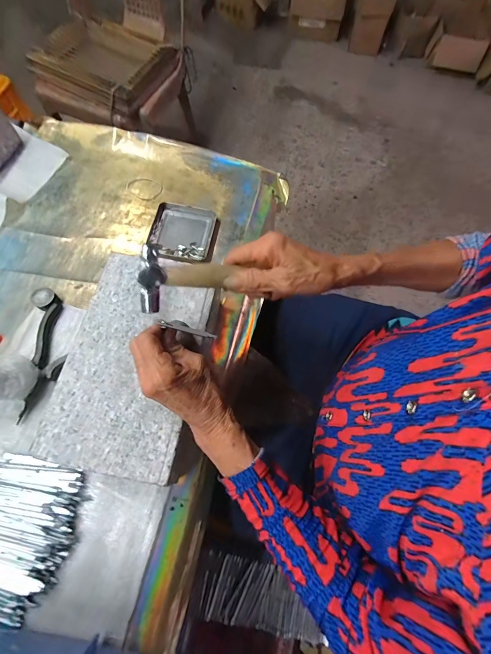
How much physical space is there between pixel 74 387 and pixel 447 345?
1.161ft

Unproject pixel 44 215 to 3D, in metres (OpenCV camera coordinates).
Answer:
(-0.332, -0.184, 0.503)

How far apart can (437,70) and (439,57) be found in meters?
0.050

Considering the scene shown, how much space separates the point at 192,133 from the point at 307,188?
0.531 meters

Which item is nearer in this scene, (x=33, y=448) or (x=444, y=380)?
(x=444, y=380)

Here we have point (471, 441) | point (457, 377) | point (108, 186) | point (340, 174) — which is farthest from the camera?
point (340, 174)

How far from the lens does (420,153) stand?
1.325 m

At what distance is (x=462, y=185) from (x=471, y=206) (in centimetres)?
10.2

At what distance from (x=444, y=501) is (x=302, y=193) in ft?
4.174

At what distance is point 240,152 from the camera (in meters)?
1.348

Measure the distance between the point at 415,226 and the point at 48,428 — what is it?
4.414 feet

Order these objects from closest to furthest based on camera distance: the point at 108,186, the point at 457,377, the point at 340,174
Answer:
the point at 457,377 < the point at 108,186 < the point at 340,174

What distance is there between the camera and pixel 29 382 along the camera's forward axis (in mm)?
371

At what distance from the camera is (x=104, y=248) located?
1.570ft

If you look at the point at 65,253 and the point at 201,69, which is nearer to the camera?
the point at 65,253

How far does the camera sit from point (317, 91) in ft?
5.177

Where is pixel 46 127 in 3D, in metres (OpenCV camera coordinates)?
(-0.380, -0.381, 0.582)

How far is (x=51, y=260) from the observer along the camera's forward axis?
1.530ft

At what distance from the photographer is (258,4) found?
1.788 metres

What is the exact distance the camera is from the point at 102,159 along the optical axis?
0.554 meters

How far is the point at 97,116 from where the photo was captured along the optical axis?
0.891 metres

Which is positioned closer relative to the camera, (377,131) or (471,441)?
(471,441)

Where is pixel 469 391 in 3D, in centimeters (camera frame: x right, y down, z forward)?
(14.2, 4.1, 19.3)
